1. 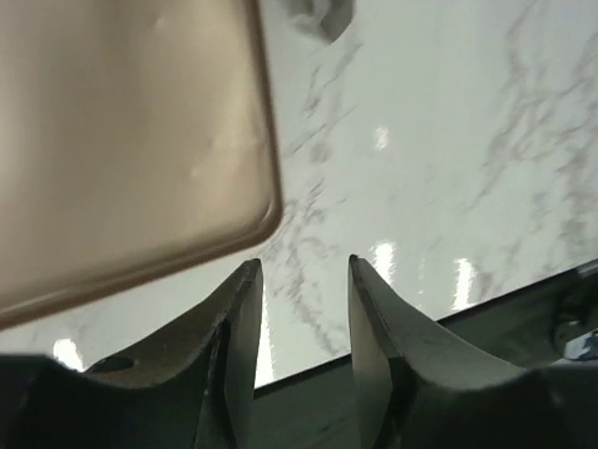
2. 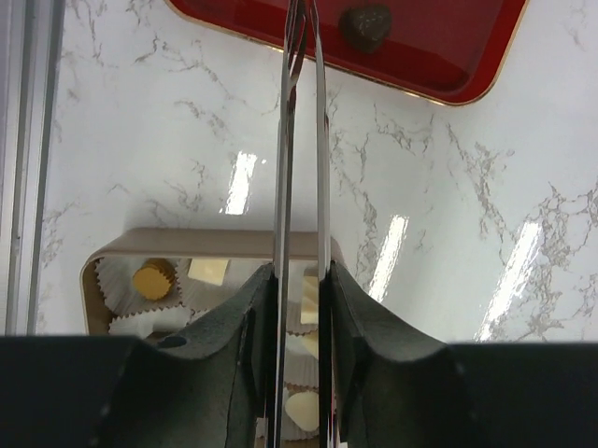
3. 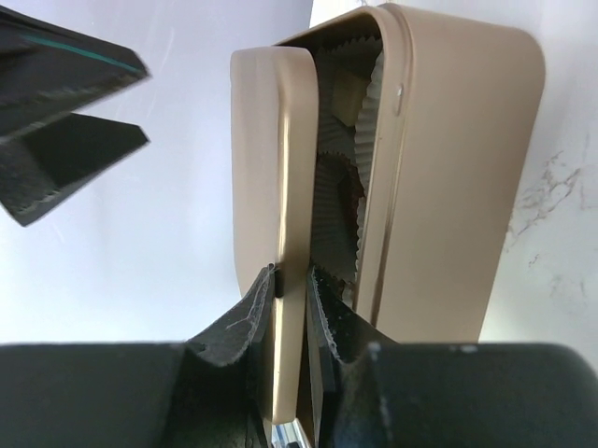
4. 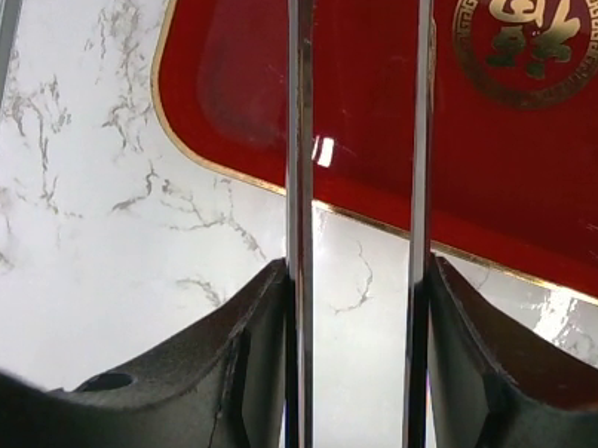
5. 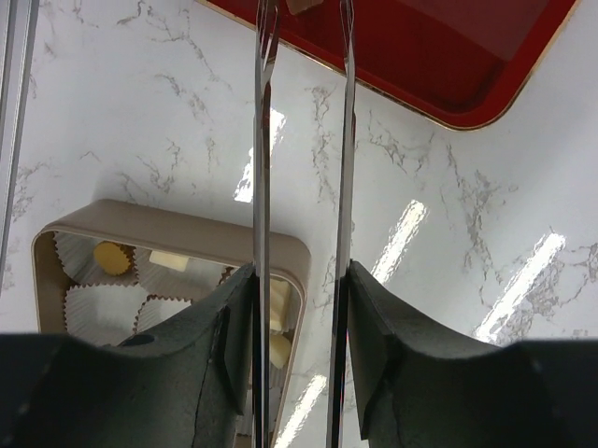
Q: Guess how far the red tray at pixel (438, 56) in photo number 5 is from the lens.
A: approximately 23.0 centimetres
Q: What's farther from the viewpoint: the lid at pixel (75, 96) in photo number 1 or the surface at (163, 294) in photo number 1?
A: the surface at (163, 294) in photo number 1
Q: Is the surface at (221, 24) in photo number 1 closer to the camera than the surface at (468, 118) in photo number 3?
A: no
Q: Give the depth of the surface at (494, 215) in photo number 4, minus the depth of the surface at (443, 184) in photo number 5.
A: -5.1 centimetres
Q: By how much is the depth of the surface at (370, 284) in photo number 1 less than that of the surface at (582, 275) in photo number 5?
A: 15.8 centimetres
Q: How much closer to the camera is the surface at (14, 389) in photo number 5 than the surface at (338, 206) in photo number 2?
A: 26.3 centimetres
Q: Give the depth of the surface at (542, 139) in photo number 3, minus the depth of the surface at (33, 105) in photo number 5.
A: -14.3 centimetres
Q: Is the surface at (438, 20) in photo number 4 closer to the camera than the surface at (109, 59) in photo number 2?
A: yes
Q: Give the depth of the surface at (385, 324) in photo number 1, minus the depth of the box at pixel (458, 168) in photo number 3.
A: -2.3 centimetres
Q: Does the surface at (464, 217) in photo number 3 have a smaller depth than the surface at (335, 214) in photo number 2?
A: yes
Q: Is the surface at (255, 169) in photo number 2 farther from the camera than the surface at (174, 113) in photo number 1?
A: yes
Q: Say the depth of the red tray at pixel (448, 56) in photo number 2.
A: approximately 26.4 centimetres
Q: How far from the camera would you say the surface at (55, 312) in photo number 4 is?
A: approximately 25.5 centimetres
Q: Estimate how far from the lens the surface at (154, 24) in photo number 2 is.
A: approximately 25.6 centimetres
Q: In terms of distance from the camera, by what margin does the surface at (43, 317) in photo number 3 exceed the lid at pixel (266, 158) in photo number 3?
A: approximately 30.0 centimetres
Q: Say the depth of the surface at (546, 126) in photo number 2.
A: approximately 28.3 centimetres
